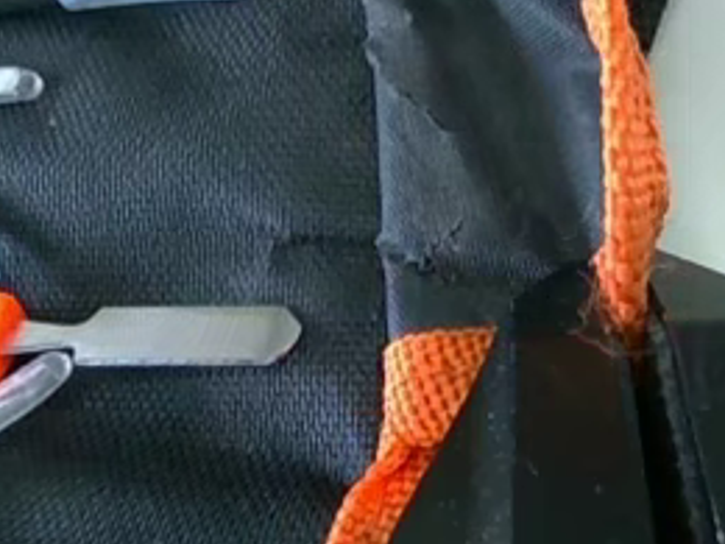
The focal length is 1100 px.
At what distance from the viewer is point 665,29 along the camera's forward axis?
115mm

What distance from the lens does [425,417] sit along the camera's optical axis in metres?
0.097

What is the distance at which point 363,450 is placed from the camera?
100 mm

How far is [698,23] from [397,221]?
0.131ft

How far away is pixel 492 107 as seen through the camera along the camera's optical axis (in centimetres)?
11.0

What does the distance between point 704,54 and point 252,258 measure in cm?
5.2

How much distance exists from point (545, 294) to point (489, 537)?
29 millimetres

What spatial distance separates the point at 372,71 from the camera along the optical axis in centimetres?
11.7

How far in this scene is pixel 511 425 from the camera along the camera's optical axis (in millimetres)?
69

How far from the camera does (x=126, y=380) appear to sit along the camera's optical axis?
11.2cm

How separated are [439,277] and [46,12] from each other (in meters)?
0.063

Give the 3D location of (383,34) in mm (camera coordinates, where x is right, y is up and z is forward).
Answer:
(2, 26, 118)

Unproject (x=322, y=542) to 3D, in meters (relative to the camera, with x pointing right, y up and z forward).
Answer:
(-0.003, -0.023, 0.097)

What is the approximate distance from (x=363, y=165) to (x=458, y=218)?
13 millimetres

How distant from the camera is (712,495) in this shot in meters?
0.063

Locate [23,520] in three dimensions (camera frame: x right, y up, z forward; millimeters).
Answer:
(-32, -23, 111)

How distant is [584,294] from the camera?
88 millimetres
